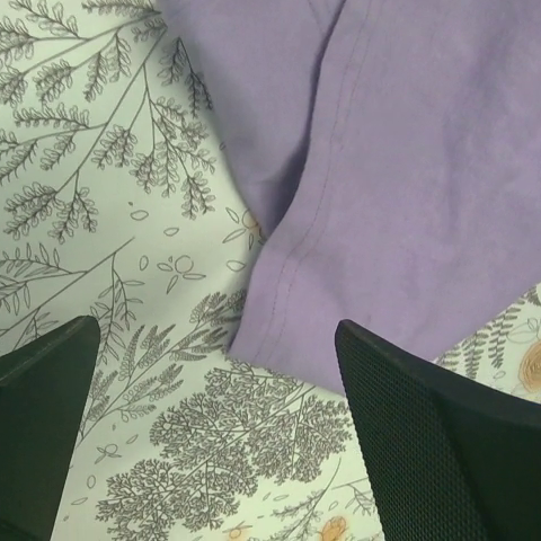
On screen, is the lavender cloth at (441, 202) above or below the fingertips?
Above
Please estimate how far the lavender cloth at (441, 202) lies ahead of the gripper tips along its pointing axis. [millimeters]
Roughly 85 millimeters
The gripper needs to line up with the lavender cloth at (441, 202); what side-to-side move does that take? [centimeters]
Right: 11.1 centimeters
